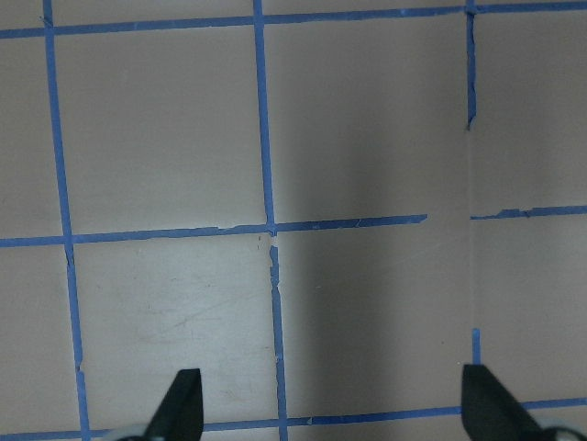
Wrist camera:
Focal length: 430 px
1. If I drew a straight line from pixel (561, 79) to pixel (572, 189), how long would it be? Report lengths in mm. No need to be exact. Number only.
131
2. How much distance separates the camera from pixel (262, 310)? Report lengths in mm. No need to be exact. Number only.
513
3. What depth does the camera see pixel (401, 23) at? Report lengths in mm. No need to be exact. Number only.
492
